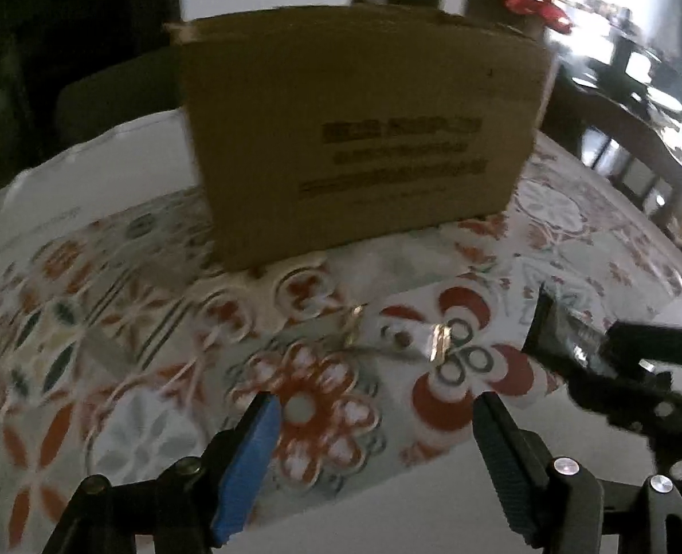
Pixel (221, 168) from pixel (334, 517), distance? Measure in millimeters.
Answer:
175 millimeters
Estimate the distance between the camera and pixel (483, 409). Measure in millimeters.
Answer:
96 millimeters
Measure pixel (387, 448) to pixel (359, 308), straight line. Measure in millimeters.
Answer:
80 millimeters
Can you tell if pixel (221, 168) is closer to the camera than pixel (359, 308)? Yes or no?
Answer:
yes
Which is farther out, pixel (387, 448) or pixel (334, 517)?
Answer:
pixel (387, 448)
Is it the case that pixel (519, 446) is closer to the camera than pixel (333, 178)? Yes or no?
Answer:
yes
